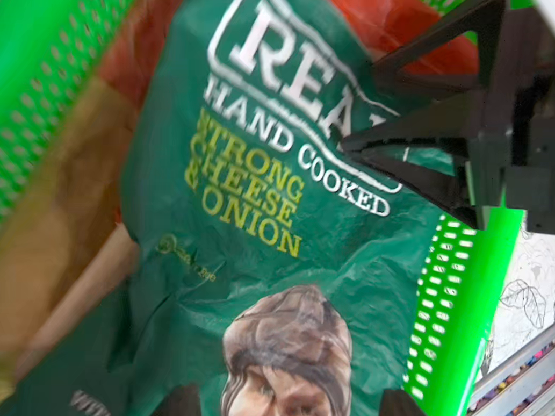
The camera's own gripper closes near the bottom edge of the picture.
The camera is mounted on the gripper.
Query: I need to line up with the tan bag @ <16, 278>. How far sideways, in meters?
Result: 0.125m left, more or less.
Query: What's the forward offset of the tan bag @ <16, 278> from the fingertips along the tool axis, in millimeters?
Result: 70mm more.
